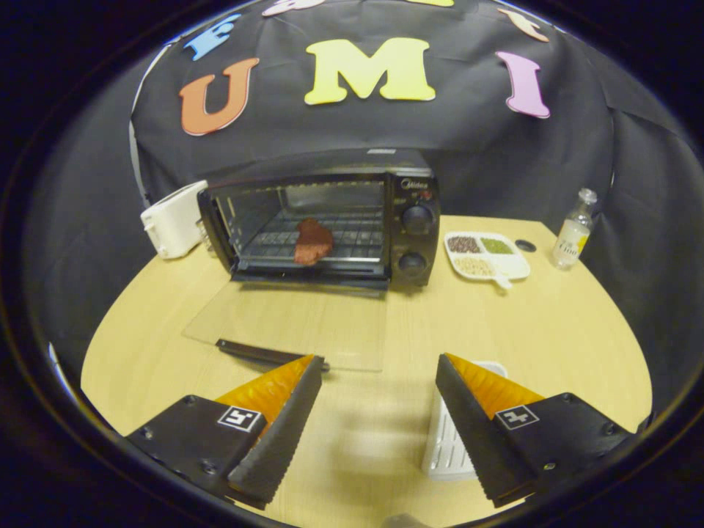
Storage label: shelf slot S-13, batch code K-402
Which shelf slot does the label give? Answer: The label gives shelf slot S-13.
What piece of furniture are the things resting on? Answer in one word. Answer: Table
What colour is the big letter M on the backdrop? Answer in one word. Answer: Yellow
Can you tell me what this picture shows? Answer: A two-fingered gripper faces an open toaster oven with a reddish-brown item inside, with a divided white dish, a glass bottle and a white appliance around it and colourful letters on a dark backdrop.
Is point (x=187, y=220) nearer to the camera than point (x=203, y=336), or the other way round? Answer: point (x=203, y=336)
